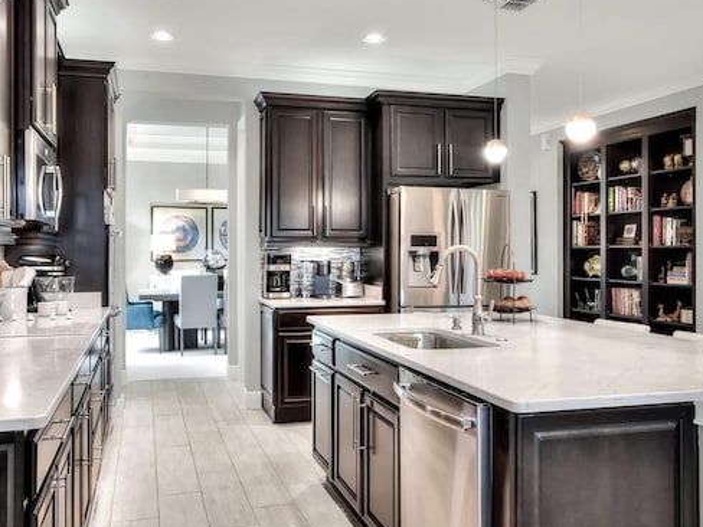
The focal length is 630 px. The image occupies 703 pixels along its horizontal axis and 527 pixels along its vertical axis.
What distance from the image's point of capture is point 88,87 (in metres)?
3.91

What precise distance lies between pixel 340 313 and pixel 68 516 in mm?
2988

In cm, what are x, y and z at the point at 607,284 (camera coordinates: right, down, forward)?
(269, 22, 679)

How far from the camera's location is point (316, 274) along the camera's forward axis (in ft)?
18.0

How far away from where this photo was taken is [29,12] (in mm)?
2713

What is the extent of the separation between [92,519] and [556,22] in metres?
4.05

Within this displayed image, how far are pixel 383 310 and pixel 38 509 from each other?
142 inches

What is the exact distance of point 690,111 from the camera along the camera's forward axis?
567 centimetres

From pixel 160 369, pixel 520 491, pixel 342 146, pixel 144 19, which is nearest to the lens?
pixel 520 491

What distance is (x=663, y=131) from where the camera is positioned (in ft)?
19.8

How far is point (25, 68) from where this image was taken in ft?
8.82

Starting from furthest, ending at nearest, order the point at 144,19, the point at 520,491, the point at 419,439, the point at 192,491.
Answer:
the point at 144,19 > the point at 192,491 > the point at 419,439 > the point at 520,491

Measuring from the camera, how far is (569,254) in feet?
24.0

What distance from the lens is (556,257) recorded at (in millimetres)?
7456

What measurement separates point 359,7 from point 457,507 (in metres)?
3.11

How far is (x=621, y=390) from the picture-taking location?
5.78 ft

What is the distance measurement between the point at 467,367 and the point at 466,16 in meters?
2.85

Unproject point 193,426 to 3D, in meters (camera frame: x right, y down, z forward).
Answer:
(-1.17, 1.21, 4.64)

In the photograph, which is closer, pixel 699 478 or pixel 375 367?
pixel 699 478

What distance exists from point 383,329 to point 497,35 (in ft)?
8.40

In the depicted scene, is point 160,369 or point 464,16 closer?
point 464,16

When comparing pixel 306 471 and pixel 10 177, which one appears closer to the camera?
pixel 10 177

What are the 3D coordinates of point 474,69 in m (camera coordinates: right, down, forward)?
(1.03, -1.63, 5.31)
